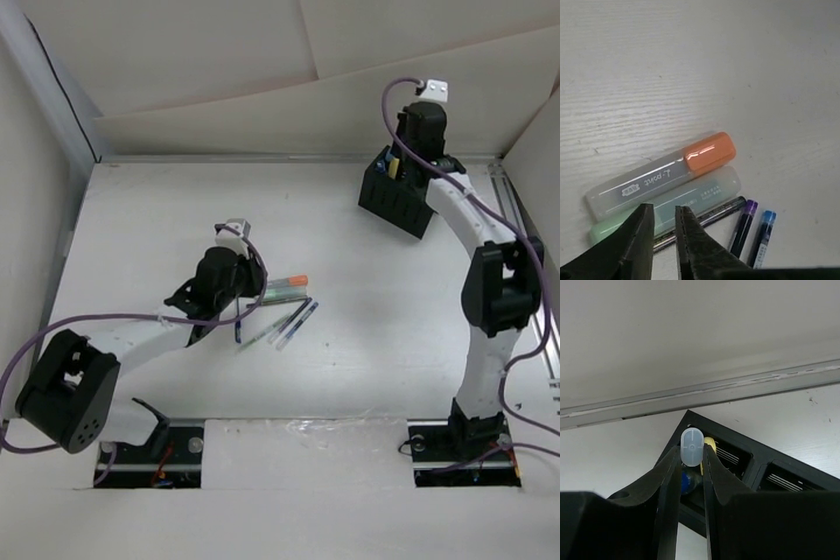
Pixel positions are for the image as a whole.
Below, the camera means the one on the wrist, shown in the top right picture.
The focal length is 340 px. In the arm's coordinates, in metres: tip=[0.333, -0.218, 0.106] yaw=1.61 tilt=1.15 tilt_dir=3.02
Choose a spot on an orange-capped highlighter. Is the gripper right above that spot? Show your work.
Orange-capped highlighter: pixel (662, 171)
Going straight down, the gripper lands at: (621, 229)
Error right in the picture ≈ 0.027 m
Error up in the picture ≈ 0.042 m
Picture right, in the arm's axes = (cos(yaw), sin(yaw)) = (cos(1.61), sin(1.61)) = (-0.039, 0.999)
Picture up, in the arm's axes = (-sin(yaw), cos(yaw)) = (-0.999, -0.039)
Move = error right × picture right + error up × picture up = 0.027 × (-0.039, 0.999) + 0.042 × (-0.999, -0.039) = (-0.043, 0.025) m
Goal = tip + move = (0.333, -0.218) + (-0.043, 0.025) = (0.290, -0.193) m
Length of the move = √((-0.043)² + 0.025²) = 0.050 m
Lined up (within 0.02 m)? 0.050 ≥ 0.02, so no
